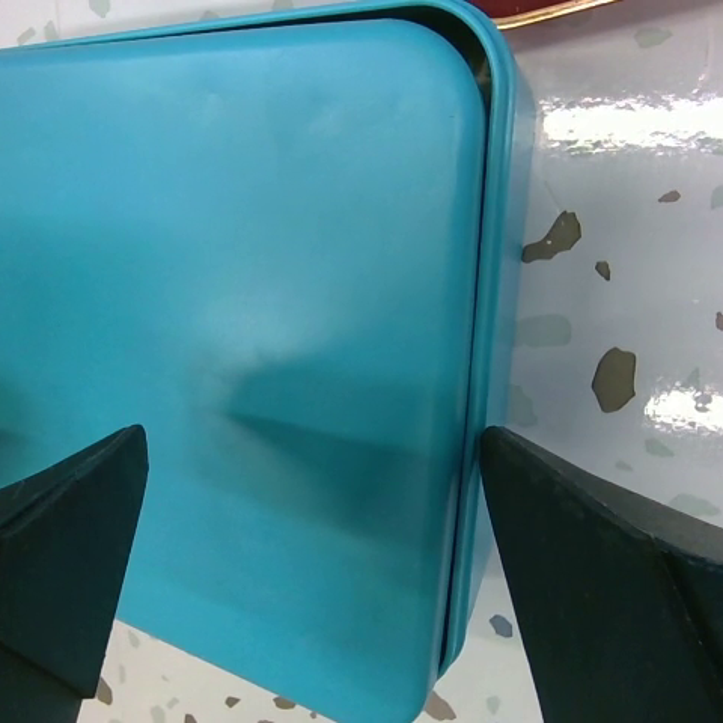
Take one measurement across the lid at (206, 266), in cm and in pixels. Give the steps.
Real size ~ 18.5 cm
Edges: (175, 31), (262, 685)
Size in the image = sqrt((262 - 175)**2 + (685 - 31)**2) = 660 px
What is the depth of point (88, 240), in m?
0.16
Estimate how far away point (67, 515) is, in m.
0.10
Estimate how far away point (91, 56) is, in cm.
14.8
